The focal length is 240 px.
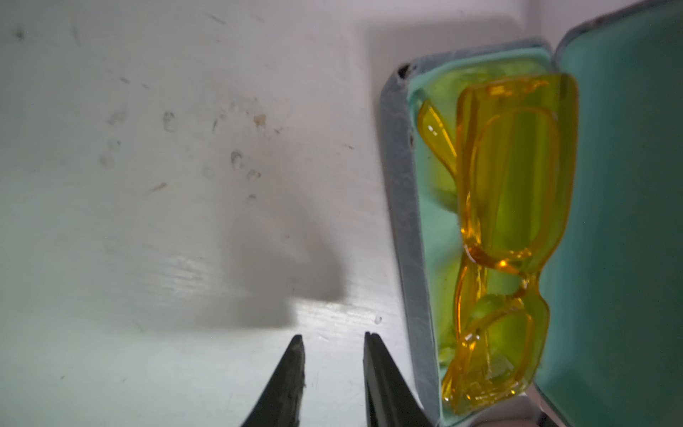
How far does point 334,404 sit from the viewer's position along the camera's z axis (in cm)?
12.7

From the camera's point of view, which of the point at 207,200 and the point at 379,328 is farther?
the point at 379,328

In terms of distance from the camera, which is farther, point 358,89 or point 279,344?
point 279,344

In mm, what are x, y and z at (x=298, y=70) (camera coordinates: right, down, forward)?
(-14, -45, 82)

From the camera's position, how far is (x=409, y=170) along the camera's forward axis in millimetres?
84

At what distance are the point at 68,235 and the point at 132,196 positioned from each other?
2.3 cm

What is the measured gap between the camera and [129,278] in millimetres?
86

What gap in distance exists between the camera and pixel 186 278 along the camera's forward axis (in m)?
0.091

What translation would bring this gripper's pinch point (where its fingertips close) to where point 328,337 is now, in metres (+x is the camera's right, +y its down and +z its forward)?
(-0.005, 0.006, 0.019)

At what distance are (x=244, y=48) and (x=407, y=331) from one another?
0.137 m

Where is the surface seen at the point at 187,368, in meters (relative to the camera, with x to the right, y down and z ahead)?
(-0.064, 0.062, 0.101)

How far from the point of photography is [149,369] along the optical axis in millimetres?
97

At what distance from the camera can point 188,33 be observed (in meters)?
0.072

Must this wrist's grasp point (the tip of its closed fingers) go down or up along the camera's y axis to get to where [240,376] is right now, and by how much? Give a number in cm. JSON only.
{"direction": "down", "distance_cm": 2.0}

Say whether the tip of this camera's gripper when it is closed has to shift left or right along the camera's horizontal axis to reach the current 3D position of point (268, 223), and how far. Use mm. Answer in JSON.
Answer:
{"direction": "left", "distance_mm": 28}

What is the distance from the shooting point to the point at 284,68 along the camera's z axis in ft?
0.264

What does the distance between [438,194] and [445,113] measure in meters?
0.028

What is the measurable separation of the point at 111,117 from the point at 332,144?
70 millimetres

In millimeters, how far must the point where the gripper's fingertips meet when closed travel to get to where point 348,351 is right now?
30

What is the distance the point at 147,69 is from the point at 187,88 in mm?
11

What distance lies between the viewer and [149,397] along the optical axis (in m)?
0.100

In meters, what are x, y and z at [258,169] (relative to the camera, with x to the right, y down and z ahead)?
(-0.030, -0.014, 0.087)

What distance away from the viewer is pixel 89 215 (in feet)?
0.256

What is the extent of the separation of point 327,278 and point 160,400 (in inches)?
3.35

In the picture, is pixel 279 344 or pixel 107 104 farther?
pixel 279 344
